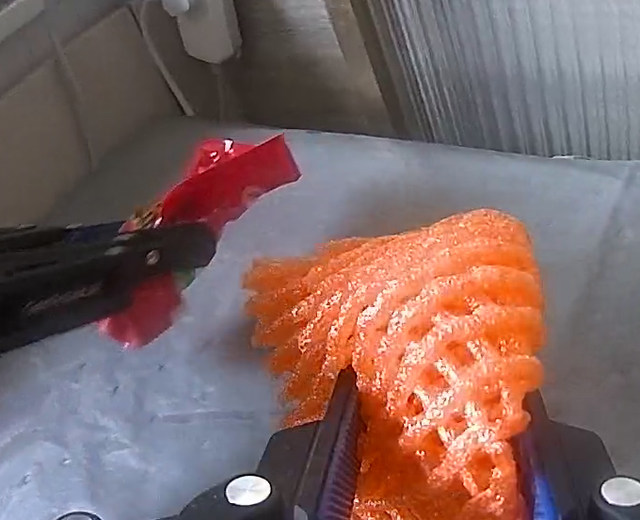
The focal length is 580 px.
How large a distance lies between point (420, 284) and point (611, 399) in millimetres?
97

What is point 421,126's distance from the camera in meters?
0.369

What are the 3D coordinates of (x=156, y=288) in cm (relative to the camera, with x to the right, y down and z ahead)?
(-5.5, 1.0, 19.0)

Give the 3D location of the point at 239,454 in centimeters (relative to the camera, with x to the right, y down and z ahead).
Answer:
(-3.3, 7.4, 21.4)

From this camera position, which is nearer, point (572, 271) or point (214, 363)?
point (572, 271)

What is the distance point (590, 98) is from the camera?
0.306m

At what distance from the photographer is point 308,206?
1.003 feet

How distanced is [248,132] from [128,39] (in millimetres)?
163

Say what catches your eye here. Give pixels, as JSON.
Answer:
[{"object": "orange foam fruit net", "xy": [436, 316]}]

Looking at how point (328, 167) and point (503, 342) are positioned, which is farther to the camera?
point (328, 167)

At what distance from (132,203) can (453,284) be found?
31.3 centimetres

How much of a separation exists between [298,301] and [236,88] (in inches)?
15.81

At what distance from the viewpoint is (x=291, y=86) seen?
0.470 m

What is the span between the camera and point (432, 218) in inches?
10.45

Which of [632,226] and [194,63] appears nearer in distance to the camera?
[632,226]

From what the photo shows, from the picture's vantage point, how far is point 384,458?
109 mm

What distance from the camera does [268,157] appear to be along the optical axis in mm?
246

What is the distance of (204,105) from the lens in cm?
50.9
